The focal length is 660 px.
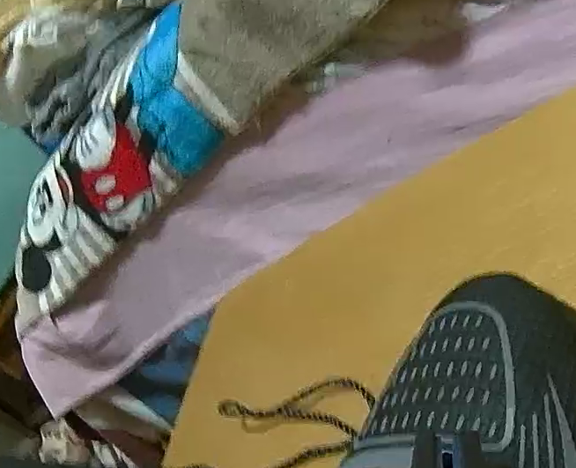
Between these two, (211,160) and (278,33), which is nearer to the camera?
(278,33)

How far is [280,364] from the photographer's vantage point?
0.418 m

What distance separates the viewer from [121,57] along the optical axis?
0.669 metres

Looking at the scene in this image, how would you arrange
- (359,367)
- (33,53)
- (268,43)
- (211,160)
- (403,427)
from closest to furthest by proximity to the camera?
1. (403,427)
2. (359,367)
3. (268,43)
4. (211,160)
5. (33,53)

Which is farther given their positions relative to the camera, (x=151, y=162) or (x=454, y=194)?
(x=151, y=162)

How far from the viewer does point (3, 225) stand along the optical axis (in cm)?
131.1

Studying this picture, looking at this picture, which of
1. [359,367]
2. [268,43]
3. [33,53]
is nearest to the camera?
[359,367]

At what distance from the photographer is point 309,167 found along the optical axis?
52.9 centimetres

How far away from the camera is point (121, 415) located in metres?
0.746

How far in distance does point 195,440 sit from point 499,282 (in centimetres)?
29.6

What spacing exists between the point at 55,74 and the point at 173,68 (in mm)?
208

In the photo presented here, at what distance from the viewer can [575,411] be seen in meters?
0.169

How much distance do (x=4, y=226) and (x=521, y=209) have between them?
1231 mm

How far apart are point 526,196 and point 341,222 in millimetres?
174

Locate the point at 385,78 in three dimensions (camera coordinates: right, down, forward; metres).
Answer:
(0.068, -0.115, 0.471)

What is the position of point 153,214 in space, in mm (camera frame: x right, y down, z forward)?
(-131, -20, 627)

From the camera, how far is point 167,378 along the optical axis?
726mm

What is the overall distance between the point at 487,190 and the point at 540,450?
0.215 metres

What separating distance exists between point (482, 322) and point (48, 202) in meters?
0.579

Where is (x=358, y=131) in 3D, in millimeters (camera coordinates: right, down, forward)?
(52, -78, 496)

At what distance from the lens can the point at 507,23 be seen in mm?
419

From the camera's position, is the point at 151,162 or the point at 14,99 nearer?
the point at 151,162

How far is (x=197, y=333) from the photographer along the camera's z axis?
0.674 m
